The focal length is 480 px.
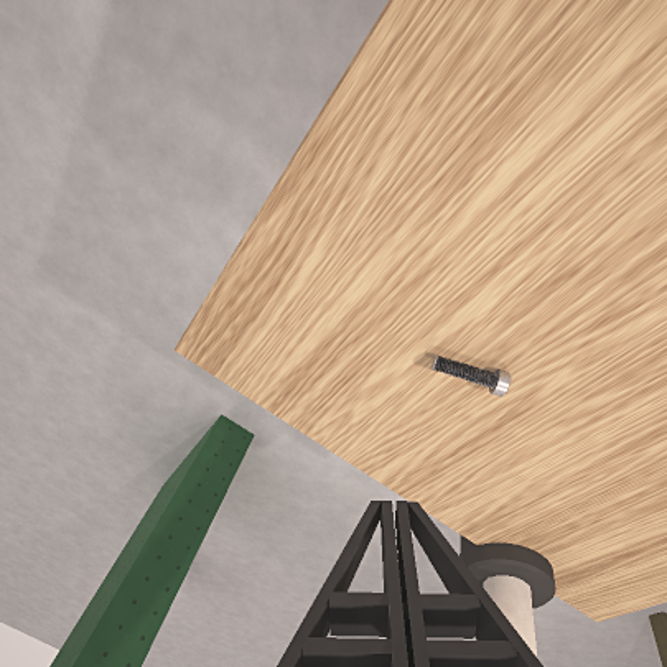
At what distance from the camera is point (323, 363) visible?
0.380m

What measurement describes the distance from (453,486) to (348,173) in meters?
0.287

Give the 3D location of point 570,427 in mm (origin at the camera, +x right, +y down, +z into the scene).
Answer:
(180, 71, 359)

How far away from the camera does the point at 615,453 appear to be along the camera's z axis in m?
0.364

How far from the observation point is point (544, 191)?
269 mm

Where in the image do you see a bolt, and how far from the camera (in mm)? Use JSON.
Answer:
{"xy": [475, 374], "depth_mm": 337}

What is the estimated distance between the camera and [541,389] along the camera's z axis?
0.346 metres

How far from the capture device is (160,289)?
1.412m

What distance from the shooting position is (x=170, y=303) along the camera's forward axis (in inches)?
56.53

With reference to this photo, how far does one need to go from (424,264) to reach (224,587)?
2562mm

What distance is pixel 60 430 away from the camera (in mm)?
1951

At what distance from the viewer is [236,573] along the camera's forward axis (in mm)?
2317

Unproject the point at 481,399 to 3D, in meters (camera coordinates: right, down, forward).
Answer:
(0.113, 0.051, 0.364)
